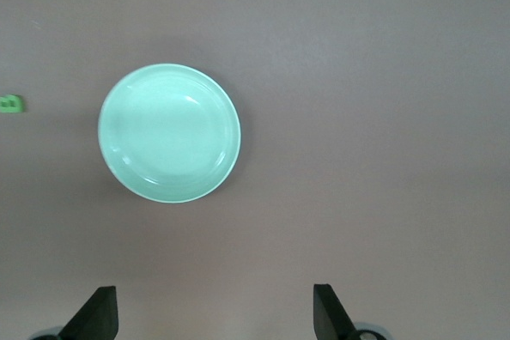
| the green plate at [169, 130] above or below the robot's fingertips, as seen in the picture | above |
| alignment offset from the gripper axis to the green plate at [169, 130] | left: 8.5 centimetres / up: 8.0 centimetres |
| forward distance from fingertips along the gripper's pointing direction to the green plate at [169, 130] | 33.6 centimetres |
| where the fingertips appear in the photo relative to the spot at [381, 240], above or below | below |
